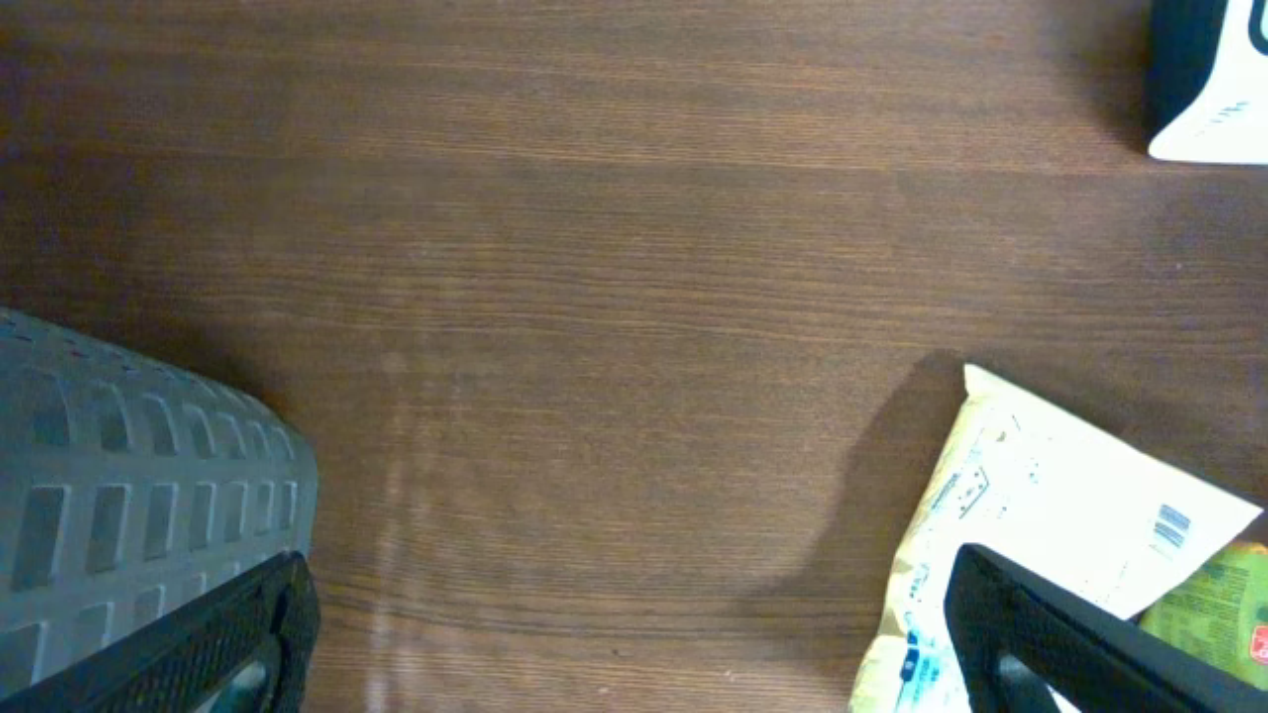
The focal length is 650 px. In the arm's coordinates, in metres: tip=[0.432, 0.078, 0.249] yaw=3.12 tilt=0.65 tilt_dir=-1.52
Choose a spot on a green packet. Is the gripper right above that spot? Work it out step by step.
Green packet: pixel (1209, 616)
Spot straight below the gripper: (657, 510)
Gap right in the image ≈ 0.249 m
Gap up in the image ≈ -0.042 m
Image right, in the arm's axes = (cos(yaw), sin(yaw)) = (cos(3.12), sin(3.12)) = (-1.000, 0.022)
Image up, in the arm's axes = (-sin(yaw), cos(yaw)) = (-0.022, -1.000)
Move = gap right * image right + gap up * image up = 0.249 * (-1.000, 0.022) + (-0.042) * (-0.022, -1.000) = (-0.248, 0.047) m
New position = tip + move = (0.432, 0.078) + (-0.248, 0.047) = (0.184, 0.125) m
Distance to move = sqrt((-0.248)^2 + 0.047^2) = 0.252 m
Lined up (within 0.02 m)? 0.252 >= 0.02, so no
